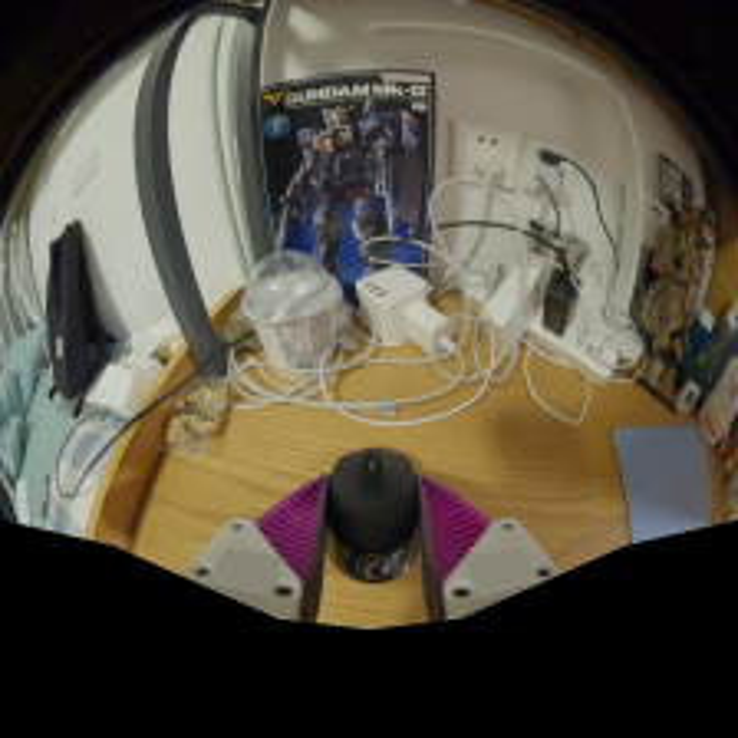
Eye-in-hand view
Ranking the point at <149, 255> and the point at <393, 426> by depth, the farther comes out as the point at <149, 255>.
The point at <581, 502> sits 17.0 cm from the camera.
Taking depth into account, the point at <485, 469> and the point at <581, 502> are 9.8 cm apart.
